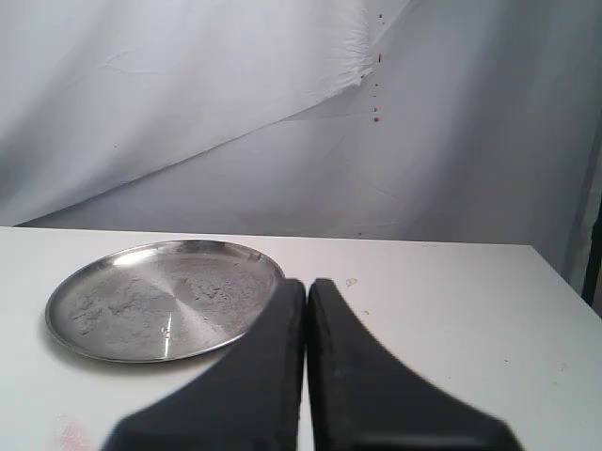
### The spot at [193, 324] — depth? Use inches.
19.9 in

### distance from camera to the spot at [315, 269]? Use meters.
0.642 m

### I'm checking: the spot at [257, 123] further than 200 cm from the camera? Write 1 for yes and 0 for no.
0

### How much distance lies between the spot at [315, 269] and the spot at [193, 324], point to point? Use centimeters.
19.8 cm

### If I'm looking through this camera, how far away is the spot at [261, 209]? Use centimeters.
101.1 cm

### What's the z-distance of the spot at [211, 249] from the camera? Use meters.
0.673 m

